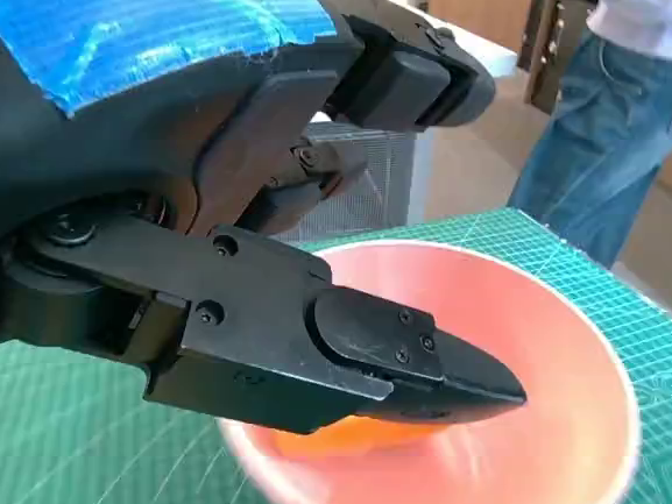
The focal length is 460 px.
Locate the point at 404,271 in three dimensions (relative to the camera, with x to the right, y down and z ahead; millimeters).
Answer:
(46, 13, 308)

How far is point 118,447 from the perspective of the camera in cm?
28.0

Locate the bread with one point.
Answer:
(342, 434)

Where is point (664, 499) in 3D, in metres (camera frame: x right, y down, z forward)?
(0.185, 0.140, 0.260)

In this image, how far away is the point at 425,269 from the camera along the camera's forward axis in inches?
12.10

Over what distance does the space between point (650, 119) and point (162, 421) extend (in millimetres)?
920

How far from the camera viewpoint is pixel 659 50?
29.41 inches

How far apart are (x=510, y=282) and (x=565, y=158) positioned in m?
0.770

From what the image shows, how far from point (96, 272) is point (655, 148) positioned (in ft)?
3.363

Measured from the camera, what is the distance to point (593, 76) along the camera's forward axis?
86.7cm

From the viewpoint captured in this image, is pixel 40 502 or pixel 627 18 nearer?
pixel 40 502

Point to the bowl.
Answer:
(536, 357)

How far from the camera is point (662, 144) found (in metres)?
0.847

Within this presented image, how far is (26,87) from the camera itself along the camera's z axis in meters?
0.049

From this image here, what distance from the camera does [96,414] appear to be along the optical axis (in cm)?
29.9

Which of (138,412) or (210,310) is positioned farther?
(138,412)

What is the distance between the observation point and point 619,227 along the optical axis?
41.63 inches

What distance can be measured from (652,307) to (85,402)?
45.8 cm

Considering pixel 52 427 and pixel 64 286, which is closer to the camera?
pixel 64 286
